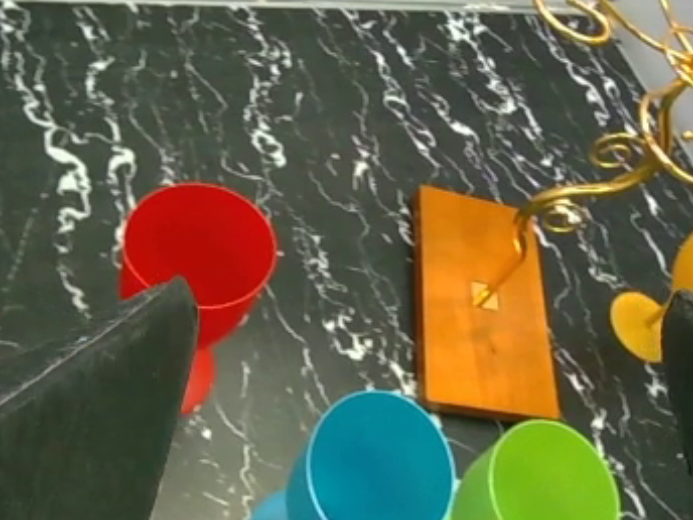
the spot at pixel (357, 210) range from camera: 71.2 cm
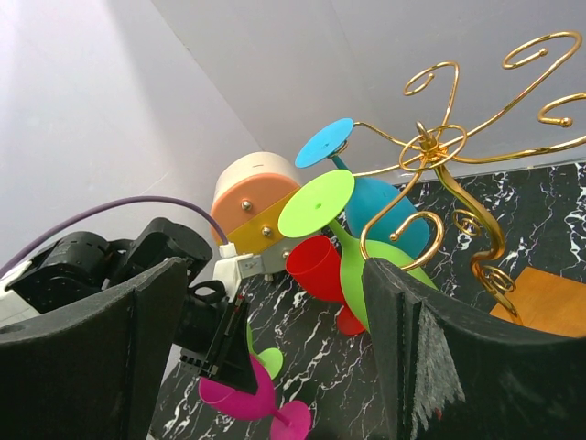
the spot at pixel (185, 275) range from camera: 14.7 cm
